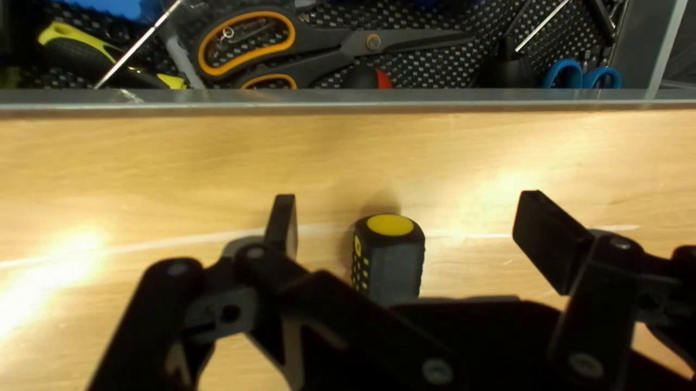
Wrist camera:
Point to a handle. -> (x=393, y=266)
